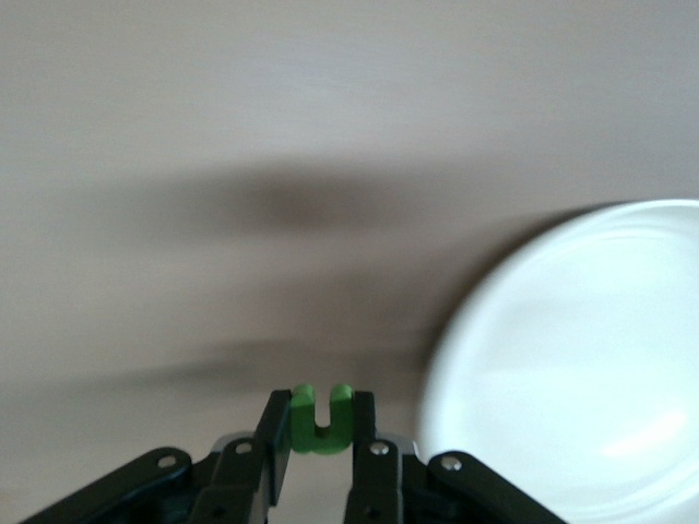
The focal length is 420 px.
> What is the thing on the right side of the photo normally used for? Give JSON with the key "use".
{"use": "holding or serving food"}
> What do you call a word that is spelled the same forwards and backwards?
It is called a palindrome.
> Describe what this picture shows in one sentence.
A black gripper with green fingertips is over a pale, blurry surface, with a shiny white round dish on the right.
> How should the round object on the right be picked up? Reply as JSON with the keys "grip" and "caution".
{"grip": "pinch it gently by the rim", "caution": "keep it level and don't squeeze hard, as it may be breakable"}
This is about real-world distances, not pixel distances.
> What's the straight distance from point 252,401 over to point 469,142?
6.3 inches
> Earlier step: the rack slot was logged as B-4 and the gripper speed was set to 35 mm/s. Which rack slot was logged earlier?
Slot B-4
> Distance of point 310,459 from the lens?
8.7 inches
